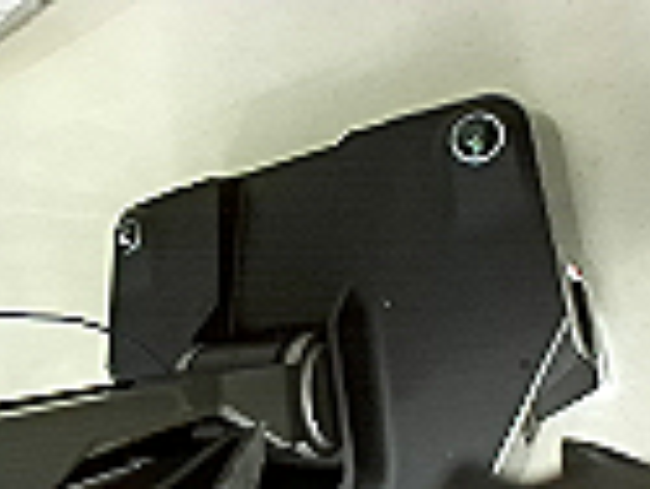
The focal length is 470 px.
> What distance separates the point at 507,413 from the camera? Use m. Digits only.
0.430
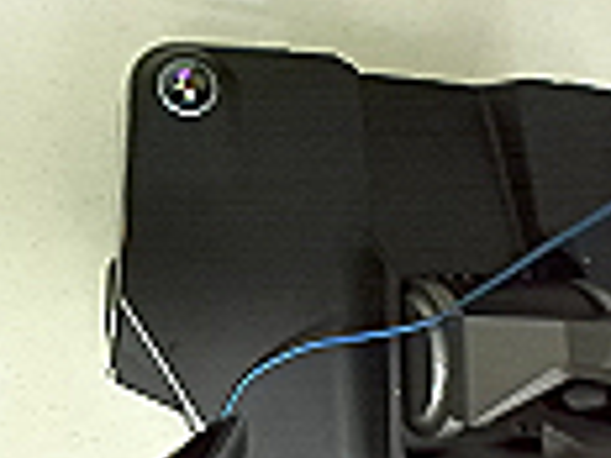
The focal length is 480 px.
> What distance separates the point at 208,276 from the camera? Use m. Digits only.
0.409
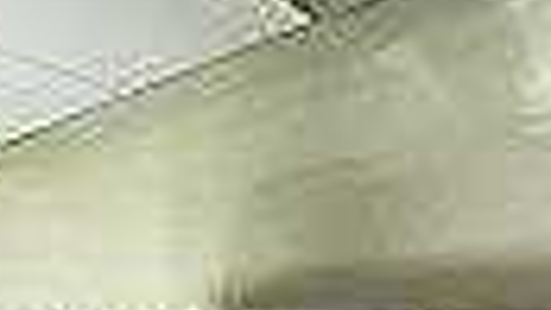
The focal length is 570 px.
> What distance separates the point at 224,41 from the camera? Use m. Digits only.
0.995
